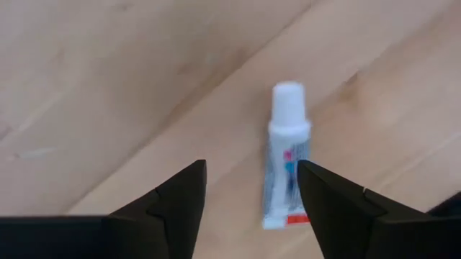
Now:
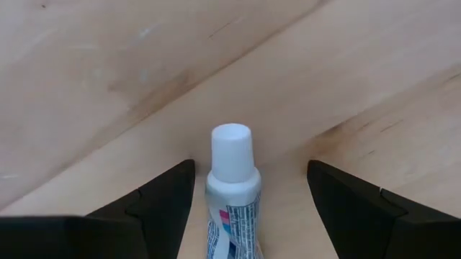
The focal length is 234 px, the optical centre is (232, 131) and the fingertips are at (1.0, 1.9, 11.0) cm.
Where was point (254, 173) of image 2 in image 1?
[306, 116]
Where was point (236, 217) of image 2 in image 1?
[297, 153]
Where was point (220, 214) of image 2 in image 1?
[283, 154]
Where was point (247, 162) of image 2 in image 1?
[300, 110]
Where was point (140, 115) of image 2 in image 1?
[207, 89]
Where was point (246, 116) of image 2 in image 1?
[290, 75]
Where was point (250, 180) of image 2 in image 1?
[303, 124]
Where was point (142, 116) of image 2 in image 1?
[209, 90]
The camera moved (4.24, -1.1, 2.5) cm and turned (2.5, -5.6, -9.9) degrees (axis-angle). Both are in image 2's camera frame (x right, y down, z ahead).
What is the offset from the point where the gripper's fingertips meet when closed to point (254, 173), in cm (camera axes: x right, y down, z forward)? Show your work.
In image 1: (306, 116)
Lens distortion: small
Corrected for the turn = (306, 116) rotated by (-2.5, 5.6, 9.9) degrees = (333, 141)
Parallax in x = 333 − 254 = 79 px
Pixels from centre = 333 − 232 = 101 px
Depth = (focal length × move right − pixels from centre × move ahead) / parallax = (234 × 4.24 − 101 × 2.5) / 79 = (992.16 − 252.5) / 79 = 739.66 / 79 = 9.4 cm
Right of the camera = (x − centre x) × depth / focal length = (254 − 232) × 9.4 / 234 = 0.9 cm
Down from the camera = (y − centre y) × depth / focal length = (173 − 131) × 9.4 / 234 = 1.7 cm
From the fingertips = (right, down, depth) − fingertips = (0.9, 1.7, 9.4) − (1.0, 1.9, 11.0) = (-0.1, -0.2, -1.6) cm
Between the fingers? yes
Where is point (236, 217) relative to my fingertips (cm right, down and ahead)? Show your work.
In image 1: (297, 153)
Lens distortion: small
Corrected for the turn = (297, 153) rotated by (-2.5, 5.6, 9.9) degrees = (317, 177)
Parallax in x = 317 − 236 = 81 px
Pixels from centre = 317 − 232 = 85 px
Depth = (focal length × move right − pixels from centre × move ahead) / parallax = (234 × 4.24 − 85 × 2.5) / 81 = (992.16 − 212.5) / 81 = 779.66 / 81 = 9.6 cm
Right of the camera = (x − centre x) × depth / focal length = (236 − 232) × 9.6 / 234 = 0.2 cm
Down from the camera = (y − centre y) × depth / focal length = (217 − 131) × 9.6 / 234 = 3.5 cm
From the fingertips = (right, down, depth) − fingertips = (0.2, 3.5, 9.6) − (1.0, 1.9, 11.0) = (-0.8, 1.6, -1.4) cm
Between the fingers? maybe
